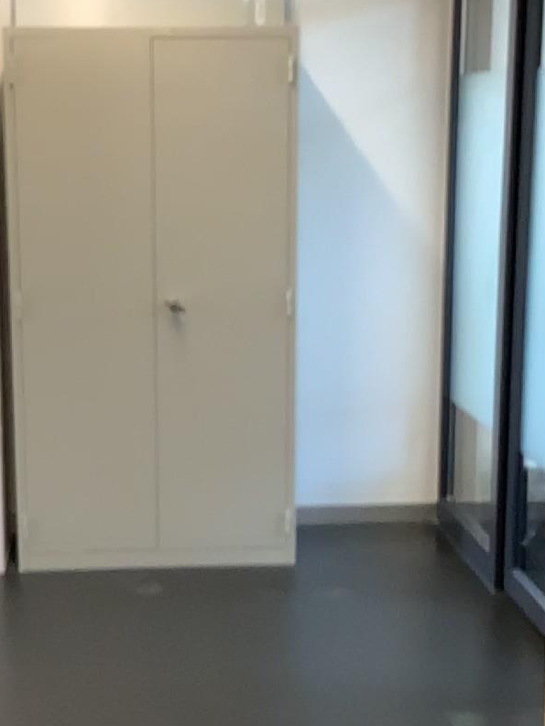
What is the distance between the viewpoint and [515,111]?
488 cm

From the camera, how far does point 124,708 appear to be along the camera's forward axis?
4.02m

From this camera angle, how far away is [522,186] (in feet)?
15.8

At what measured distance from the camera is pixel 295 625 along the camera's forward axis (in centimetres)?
474

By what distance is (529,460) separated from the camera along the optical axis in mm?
4764

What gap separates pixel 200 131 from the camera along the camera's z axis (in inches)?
197

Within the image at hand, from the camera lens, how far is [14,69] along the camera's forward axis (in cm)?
496

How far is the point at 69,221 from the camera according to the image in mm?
4974

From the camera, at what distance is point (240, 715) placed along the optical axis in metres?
3.99

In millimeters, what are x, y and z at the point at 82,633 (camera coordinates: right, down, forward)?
(-599, 852, 4629)
